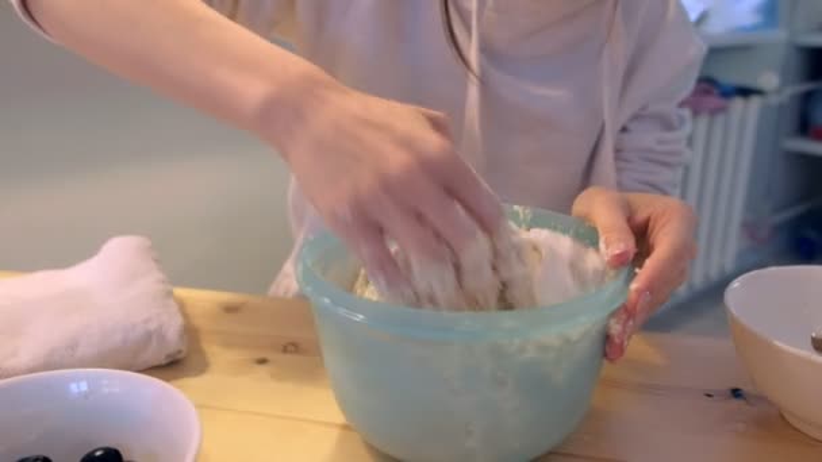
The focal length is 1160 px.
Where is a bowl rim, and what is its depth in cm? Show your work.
Position in the image: (464, 319)
Endpoints: (304, 295), (626, 292)
Span in pixels = sqrt((626 - 304)^2 + (295 - 292)^2) = 322 px
Physical span: about 22.8 cm
Distance = focal length * physical span / span in pixels = 1160 * 22.8 / 322 = 82.1 cm
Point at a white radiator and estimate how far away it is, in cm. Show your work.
Position in the image: (718, 188)
Endpoints: (702, 288), (734, 99)
Span in pixels = sqrt((734 - 702)^2 + (288 - 99)^2) = 192 px
Physical span: about 46.9 cm
Distance = focal length * physical span / span in pixels = 1160 * 46.9 / 192 = 283.4 cm
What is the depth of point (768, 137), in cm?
312.9
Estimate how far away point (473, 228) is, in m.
0.82
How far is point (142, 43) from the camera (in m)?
0.90
